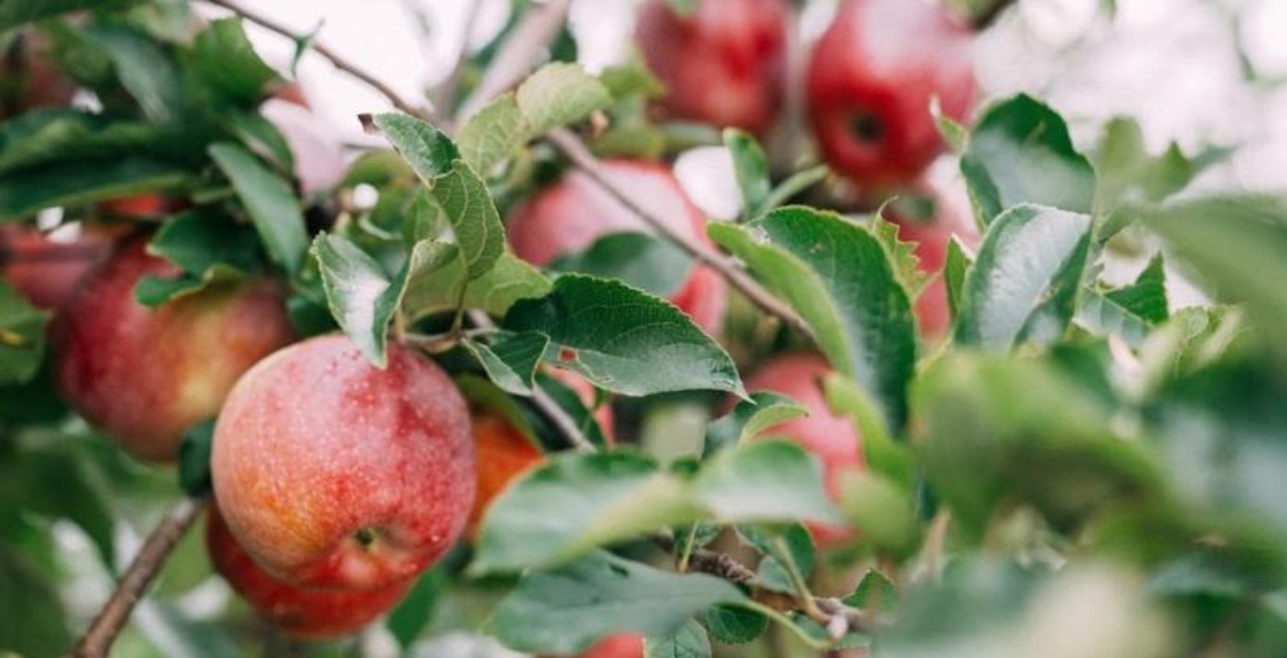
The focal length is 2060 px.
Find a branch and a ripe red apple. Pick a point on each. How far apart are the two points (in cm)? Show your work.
Branch: at (678, 235), depth ≈ 74.1 cm
Ripe red apple: at (343, 464), depth ≈ 61.3 cm
Offset in the image plane ≈ 12.6 cm
Depth offset = 74.1 - 61.3 = 12.8 cm
Distance = √(offset in the image plane² + depth offset²) = √(12.6² + 12.8²) = 18.0 cm
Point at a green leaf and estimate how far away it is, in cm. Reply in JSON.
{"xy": [602, 602], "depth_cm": 50.5}
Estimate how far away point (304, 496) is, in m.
0.61
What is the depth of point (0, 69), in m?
0.87
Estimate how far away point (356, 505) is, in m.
0.61
